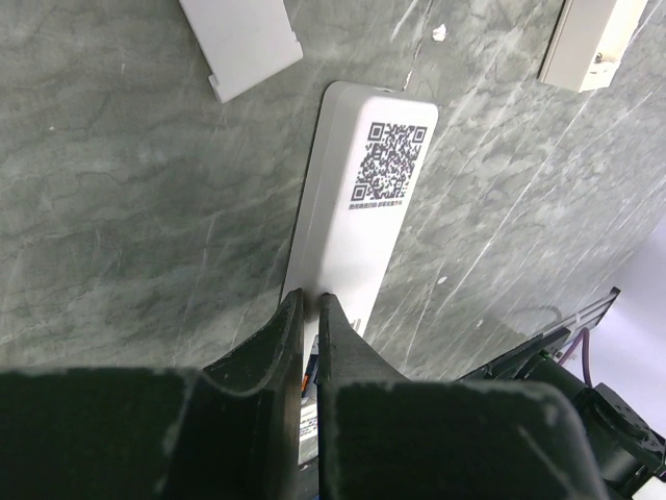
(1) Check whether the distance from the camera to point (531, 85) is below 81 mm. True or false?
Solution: False
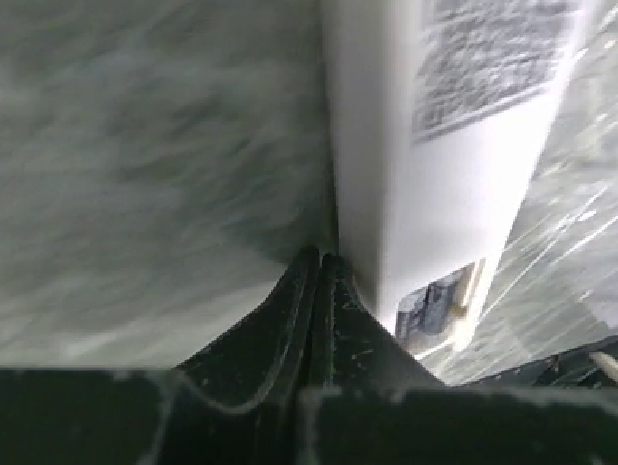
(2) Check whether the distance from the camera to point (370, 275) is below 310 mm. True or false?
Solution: True
